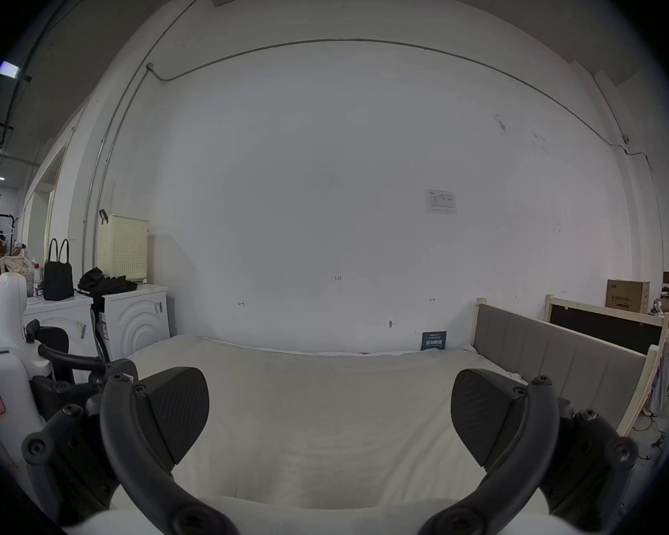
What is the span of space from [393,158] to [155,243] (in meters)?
1.977

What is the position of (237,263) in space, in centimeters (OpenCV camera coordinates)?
(-64.6, -2.9, 136.2)

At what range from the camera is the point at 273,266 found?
1.349 metres

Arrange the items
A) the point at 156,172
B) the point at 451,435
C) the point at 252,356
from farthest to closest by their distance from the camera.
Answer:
the point at 156,172, the point at 252,356, the point at 451,435

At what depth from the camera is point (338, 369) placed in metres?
1.024

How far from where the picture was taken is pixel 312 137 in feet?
4.383

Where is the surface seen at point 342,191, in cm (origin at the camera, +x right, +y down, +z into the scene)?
(5.3, -48.4, 133.1)

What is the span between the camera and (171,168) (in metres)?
1.398

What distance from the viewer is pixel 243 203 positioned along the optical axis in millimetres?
1359

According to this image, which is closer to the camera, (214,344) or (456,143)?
(214,344)

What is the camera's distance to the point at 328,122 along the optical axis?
133.1 centimetres

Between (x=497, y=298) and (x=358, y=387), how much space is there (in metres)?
1.208

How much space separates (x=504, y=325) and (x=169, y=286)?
7.474ft

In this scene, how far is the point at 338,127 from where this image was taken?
52.30 inches

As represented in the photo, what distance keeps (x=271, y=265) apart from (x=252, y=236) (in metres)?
0.235

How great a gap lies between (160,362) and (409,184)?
5.901 feet

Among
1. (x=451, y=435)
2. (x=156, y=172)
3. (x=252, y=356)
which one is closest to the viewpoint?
(x=451, y=435)

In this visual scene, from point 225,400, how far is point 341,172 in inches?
54.86

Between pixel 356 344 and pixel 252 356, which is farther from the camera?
pixel 356 344

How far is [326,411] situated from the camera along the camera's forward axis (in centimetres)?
68.1

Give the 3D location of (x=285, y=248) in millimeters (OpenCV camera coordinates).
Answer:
(-308, -120, 1345)

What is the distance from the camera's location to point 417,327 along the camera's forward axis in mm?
1310
